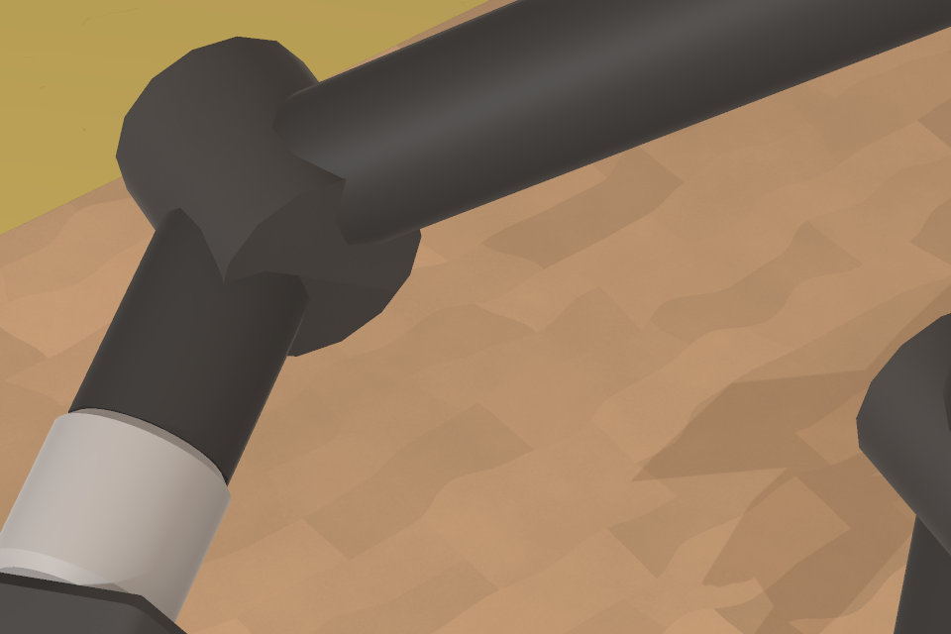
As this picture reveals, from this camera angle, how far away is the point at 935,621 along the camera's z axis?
83.2cm

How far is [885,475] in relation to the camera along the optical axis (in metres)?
0.820

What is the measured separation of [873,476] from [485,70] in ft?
0.968

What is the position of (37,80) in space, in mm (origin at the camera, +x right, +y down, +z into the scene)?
(-295, -159, 2274)

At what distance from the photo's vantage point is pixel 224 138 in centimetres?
77.8

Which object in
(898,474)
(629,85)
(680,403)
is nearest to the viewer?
(629,85)

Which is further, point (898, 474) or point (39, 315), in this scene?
point (39, 315)

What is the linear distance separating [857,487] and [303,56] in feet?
4.417

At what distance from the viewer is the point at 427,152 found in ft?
2.481

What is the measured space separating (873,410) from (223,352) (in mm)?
161

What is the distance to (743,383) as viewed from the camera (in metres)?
1.024

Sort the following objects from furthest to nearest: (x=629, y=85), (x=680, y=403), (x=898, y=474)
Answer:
(x=680, y=403)
(x=898, y=474)
(x=629, y=85)

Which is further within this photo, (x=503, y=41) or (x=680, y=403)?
(x=680, y=403)

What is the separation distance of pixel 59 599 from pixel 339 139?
122 millimetres

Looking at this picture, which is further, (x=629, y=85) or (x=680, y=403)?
(x=680, y=403)

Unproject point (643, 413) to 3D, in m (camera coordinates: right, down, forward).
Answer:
(0.050, 0.029, 1.014)

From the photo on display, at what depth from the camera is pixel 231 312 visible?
0.767 m

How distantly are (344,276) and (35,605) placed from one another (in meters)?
0.110

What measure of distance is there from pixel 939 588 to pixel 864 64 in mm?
347

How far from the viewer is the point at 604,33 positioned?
0.731 m

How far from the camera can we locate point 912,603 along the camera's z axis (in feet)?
2.750

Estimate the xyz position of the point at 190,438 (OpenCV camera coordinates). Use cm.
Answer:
(-6.4, 2.7, 75.6)

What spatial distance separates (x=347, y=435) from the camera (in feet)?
3.289
